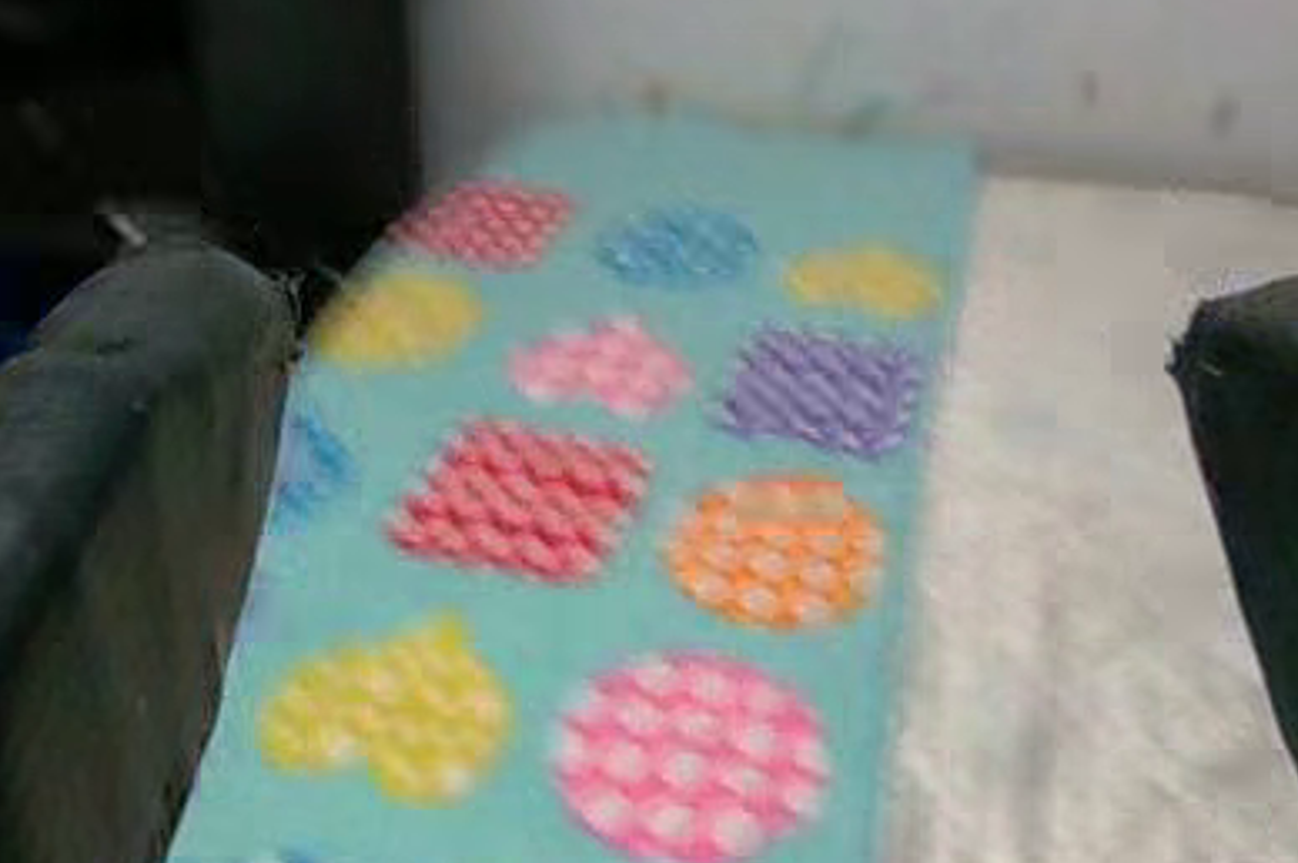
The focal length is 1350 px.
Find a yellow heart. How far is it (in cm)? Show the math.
Location: (409, 704)
Edges: (273, 763), (503, 690)
Span in pixels = sqrt((503 - 273)**2 + (763 - 690)**2) = 241 px
Actual span ~ 11.5 cm
Distance from the camera = focal length * actual span / span in pixels = 1350 * 11.5 / 241 = 64.4 cm
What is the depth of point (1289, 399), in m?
0.087
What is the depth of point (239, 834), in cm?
60.6
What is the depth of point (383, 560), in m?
0.770
